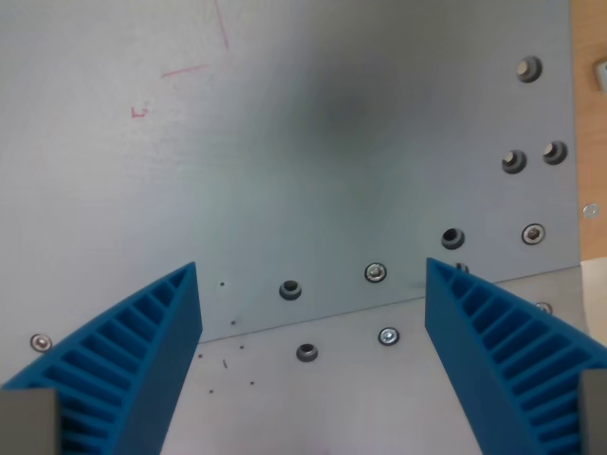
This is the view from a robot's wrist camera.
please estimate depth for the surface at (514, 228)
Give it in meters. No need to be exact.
0.45 meters
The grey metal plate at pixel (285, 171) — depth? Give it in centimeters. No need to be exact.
43 centimeters
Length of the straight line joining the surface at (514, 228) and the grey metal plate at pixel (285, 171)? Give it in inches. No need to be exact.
7 inches
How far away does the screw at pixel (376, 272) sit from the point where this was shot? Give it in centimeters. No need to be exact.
46 centimeters
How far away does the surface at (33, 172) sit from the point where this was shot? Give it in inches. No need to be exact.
17 inches
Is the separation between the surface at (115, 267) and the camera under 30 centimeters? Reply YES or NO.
NO
